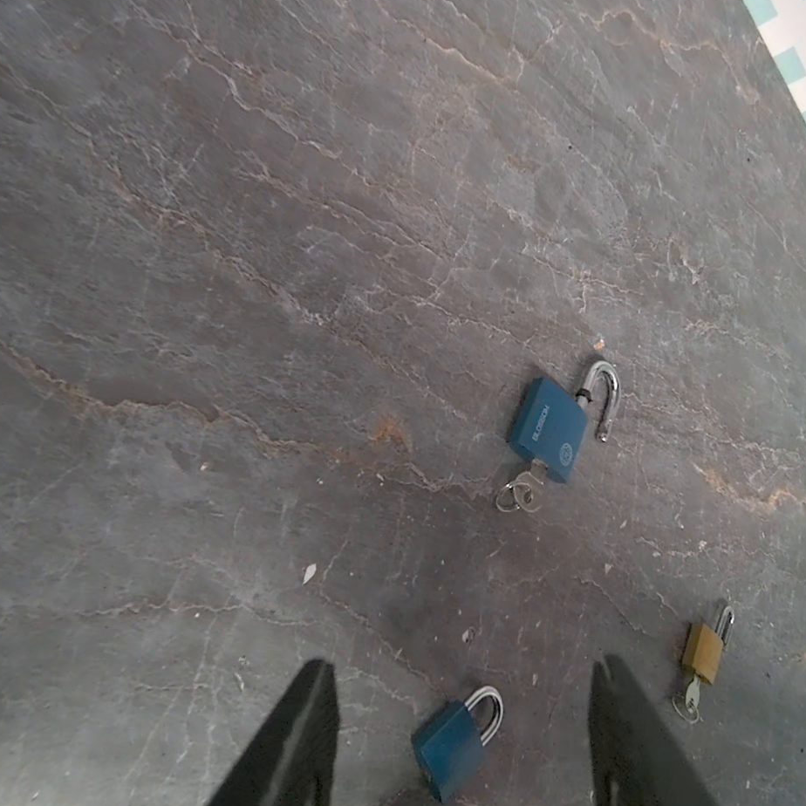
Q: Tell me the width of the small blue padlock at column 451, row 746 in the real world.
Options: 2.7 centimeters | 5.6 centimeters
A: 2.7 centimeters
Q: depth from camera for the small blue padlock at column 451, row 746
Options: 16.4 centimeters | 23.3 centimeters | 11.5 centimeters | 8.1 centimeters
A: 23.3 centimeters
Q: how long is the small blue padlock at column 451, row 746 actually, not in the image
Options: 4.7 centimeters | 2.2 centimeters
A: 4.7 centimeters
